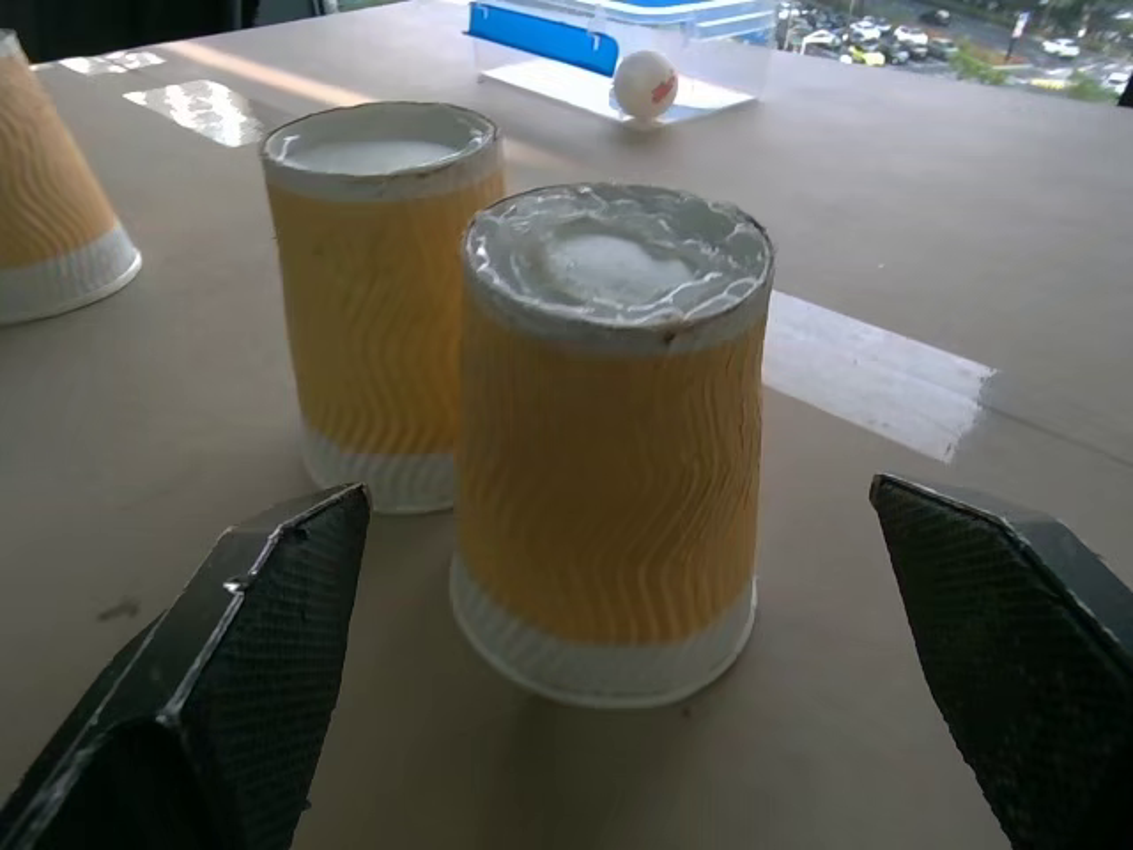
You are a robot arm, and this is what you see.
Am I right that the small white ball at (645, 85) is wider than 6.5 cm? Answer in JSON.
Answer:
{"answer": false}
